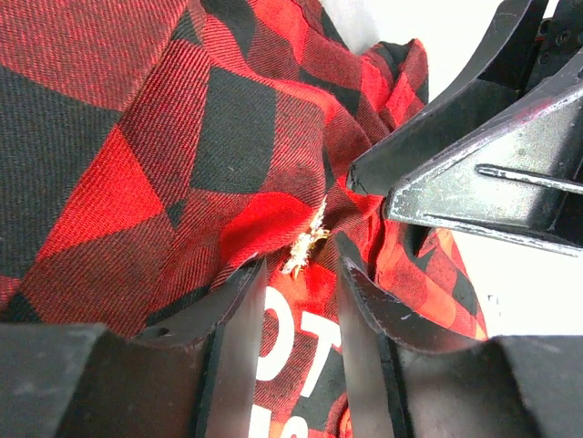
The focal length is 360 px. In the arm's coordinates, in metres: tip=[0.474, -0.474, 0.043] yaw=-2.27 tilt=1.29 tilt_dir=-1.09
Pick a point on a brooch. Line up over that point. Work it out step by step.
Brooch: at (307, 242)
Going straight down, the gripper lands at: (274, 267)
Offset right in the image ≈ 0.012 m
Offset up in the image ≈ 0.011 m
Image right, in the arm's axes = (cos(yaw), sin(yaw)) = (cos(-2.27), sin(-2.27)) = (-0.644, -0.765)
Image up, in the arm's axes = (-sin(yaw), cos(yaw)) = (0.765, -0.644)
Move = offset right · image right + offset up · image up = 0.012 · (-0.644, -0.765) + 0.011 · (0.765, -0.644) = (0.001, -0.016) m
New position = tip + move = (0.474, -0.474) + (0.001, -0.016) = (0.475, -0.490) m
Distance to move = √(0.001² + (-0.016)²) = 0.016 m
Lined up to begin with (within 0.02 m)? 0.016 < 0.02, so yes
